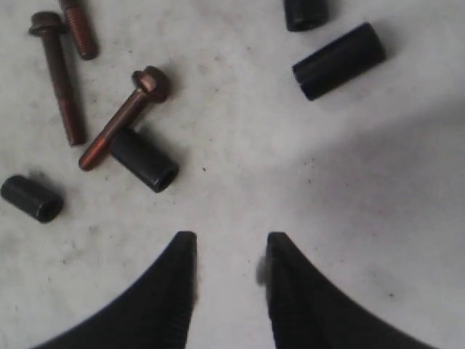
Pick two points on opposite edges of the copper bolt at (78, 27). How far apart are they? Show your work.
True size ≈ 1.1 cm
Endpoints: (70, 31), (89, 24)
Apparent size = √((89 - 70)² + (31 - 24)²) = 20 px
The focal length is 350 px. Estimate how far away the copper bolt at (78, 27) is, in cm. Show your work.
Distance = focal length × true size / apparent size = 350 × 1.1 / 20 = 19.3 cm
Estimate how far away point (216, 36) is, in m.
0.175
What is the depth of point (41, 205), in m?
0.210
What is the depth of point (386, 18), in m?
0.148
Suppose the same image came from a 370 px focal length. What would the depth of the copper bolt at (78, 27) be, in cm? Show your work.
Distance = focal length × true size / apparent size = 370 × 1.1 / 20 = 20.4 cm
